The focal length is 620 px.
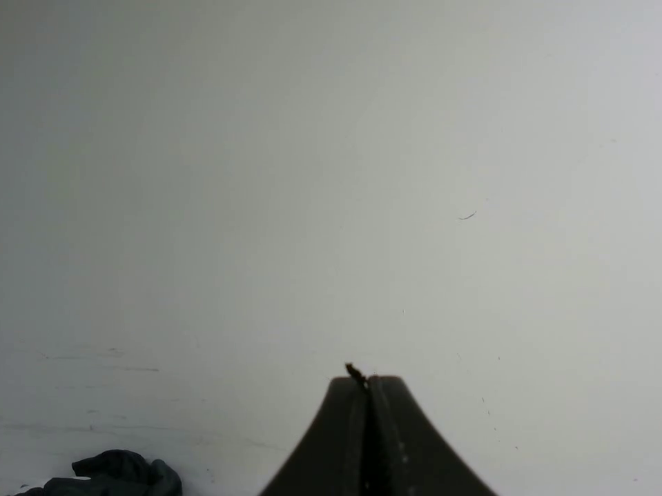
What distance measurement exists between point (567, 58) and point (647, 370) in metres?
0.199

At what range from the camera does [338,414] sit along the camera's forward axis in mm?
97

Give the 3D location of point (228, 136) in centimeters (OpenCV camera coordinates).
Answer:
(-6.8, -7.3, 41.5)

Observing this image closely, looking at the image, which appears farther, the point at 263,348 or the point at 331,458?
the point at 263,348

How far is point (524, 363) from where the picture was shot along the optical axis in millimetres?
397

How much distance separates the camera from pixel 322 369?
418mm

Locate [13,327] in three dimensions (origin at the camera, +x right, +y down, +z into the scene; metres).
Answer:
(-0.224, 0.056, 0.450)

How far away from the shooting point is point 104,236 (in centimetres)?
43.5

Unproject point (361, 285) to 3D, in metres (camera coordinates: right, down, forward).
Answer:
(0.020, 0.024, 0.409)

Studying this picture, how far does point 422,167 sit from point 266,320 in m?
0.144

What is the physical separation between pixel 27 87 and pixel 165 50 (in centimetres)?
10.1

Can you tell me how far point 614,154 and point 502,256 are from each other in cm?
9.0

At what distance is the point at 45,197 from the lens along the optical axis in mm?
439

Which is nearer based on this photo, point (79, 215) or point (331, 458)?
point (331, 458)

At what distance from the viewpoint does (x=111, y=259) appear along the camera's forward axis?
43.5cm

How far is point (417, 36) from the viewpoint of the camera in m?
0.390

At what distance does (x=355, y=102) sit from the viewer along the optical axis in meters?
0.400

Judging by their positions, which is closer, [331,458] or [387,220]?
[331,458]

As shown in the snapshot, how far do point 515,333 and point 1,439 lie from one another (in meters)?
0.371

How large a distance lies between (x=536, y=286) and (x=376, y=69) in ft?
0.558

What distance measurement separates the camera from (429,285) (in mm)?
402
